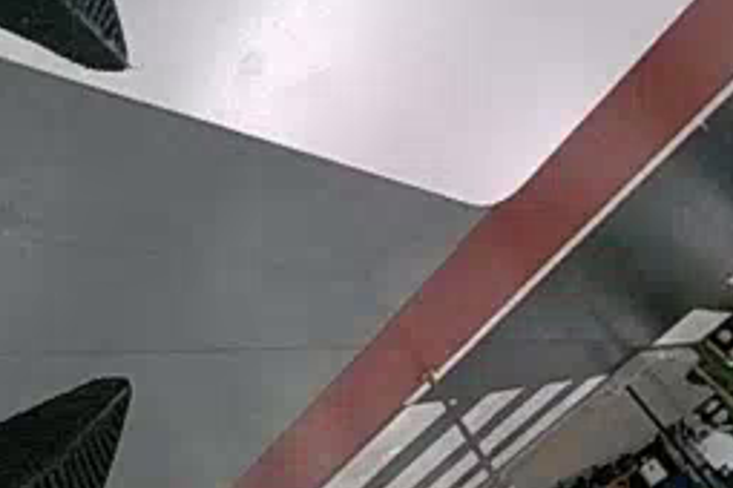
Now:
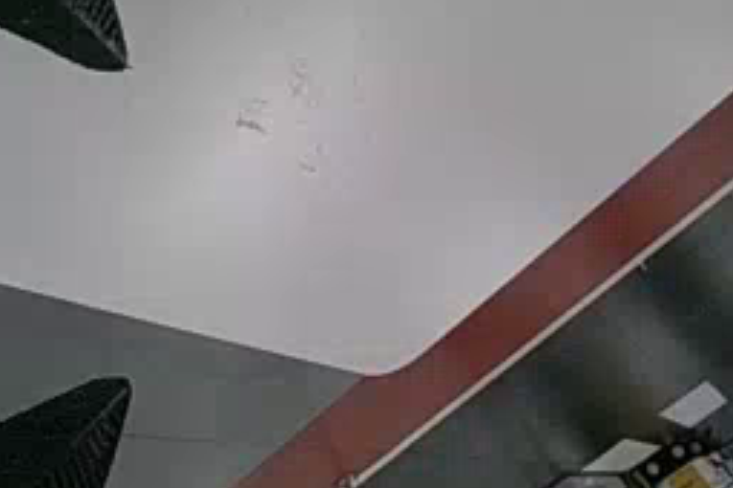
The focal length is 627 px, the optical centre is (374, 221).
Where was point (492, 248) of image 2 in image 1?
[588, 53]
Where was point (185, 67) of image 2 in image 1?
out of view
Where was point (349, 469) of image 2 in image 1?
[429, 364]
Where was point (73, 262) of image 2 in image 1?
[203, 82]
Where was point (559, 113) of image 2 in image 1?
out of view
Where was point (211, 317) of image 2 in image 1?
[328, 143]
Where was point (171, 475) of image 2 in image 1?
[265, 384]
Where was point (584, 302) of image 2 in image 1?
[645, 172]
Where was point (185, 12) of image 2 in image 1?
out of view
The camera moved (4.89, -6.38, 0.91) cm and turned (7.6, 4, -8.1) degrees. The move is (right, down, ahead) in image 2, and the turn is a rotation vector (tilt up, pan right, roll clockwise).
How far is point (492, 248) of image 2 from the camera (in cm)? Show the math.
Same point in image 1: (588, 53)
Lens distortion: small
Corrected for the turn = (588, 53) rotated by (-7.6, -4, 8.1) degrees = (551, 169)
Disparity in y = 169 - 248 = -79 px
Pixels from centre = 169 - 221 = -52 px
Depth = (focal length · move down - pixels from centre · move ahead) / disparity = (627 · (-6.38) - (-52) · 0.91) / (-79) = (-4000.26 - (-47.32)) / (-79) = -3952.94 / (-79) = 50.0 cm
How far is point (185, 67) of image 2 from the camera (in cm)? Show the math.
Same point in image 1: out of view, so can't triangulate
Estimated depth ≈ 26.6 cm
